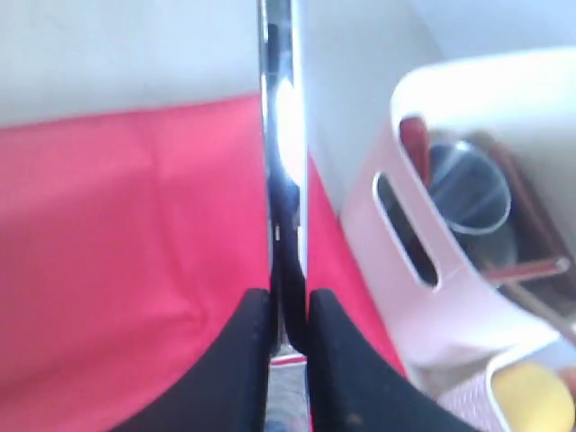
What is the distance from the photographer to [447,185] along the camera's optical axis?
1.168 feet

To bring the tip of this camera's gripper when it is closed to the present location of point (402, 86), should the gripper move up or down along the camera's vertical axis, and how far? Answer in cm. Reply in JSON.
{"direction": "up", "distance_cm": 10.7}

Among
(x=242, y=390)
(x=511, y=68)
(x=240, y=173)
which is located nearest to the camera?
(x=242, y=390)

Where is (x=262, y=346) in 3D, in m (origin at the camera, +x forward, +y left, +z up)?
(0.092, 0.005, -0.031)

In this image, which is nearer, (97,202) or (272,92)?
(272,92)

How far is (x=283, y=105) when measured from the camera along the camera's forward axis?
0.317 ft

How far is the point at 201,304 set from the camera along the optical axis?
1.095ft

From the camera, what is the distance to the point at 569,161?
1.360 ft

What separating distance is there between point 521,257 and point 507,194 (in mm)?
53

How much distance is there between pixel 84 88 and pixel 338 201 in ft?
0.839

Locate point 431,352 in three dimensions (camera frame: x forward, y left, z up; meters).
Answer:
(0.310, -0.101, -0.107)

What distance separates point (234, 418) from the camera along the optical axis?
0.206 feet

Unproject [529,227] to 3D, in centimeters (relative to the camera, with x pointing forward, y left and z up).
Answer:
(34.1, -18.5, -2.2)

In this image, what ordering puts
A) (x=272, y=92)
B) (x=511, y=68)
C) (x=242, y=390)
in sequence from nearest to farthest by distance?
(x=242, y=390)
(x=272, y=92)
(x=511, y=68)

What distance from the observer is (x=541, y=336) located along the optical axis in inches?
10.22

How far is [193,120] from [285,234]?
31.8cm

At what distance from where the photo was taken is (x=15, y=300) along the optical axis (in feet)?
1.018

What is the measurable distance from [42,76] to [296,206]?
1.293ft

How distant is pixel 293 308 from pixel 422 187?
0.163 m

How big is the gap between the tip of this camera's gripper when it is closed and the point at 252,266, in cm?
23.8

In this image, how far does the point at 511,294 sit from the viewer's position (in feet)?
0.841

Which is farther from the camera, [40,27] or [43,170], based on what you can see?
[40,27]

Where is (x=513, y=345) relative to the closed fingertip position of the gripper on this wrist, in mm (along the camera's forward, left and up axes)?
(151, -136, -55)

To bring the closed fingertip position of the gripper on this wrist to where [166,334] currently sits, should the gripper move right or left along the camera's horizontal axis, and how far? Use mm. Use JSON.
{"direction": "left", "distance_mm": 87}

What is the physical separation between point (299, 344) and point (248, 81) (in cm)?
38.5

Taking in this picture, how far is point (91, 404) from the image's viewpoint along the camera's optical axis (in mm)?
289

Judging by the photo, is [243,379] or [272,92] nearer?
[243,379]
